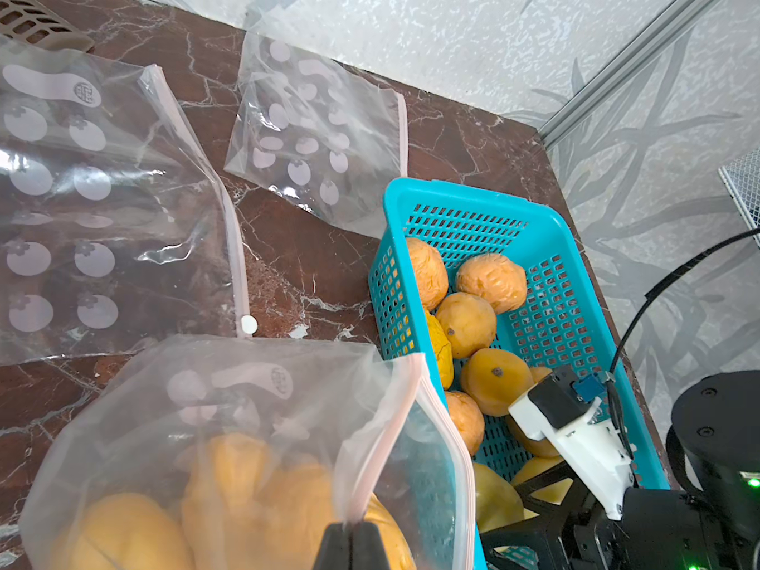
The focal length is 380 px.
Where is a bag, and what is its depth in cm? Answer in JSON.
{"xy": [55, 213], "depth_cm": 28.6}
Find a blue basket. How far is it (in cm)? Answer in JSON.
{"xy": [471, 222], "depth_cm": 40.3}
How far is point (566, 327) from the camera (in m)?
0.434
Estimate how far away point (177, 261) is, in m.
0.317
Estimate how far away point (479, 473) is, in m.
0.335
